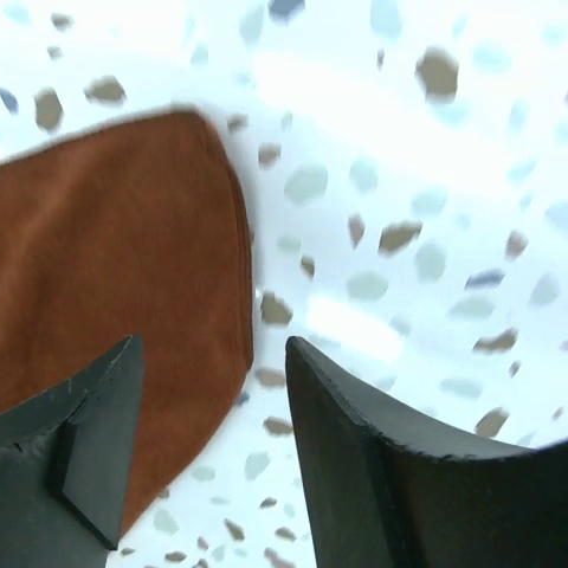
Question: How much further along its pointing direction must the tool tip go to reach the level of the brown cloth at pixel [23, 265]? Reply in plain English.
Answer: Close to 3.3 inches.

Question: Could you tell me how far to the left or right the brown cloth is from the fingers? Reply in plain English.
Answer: Roughly 3.9 inches left for the brown cloth.

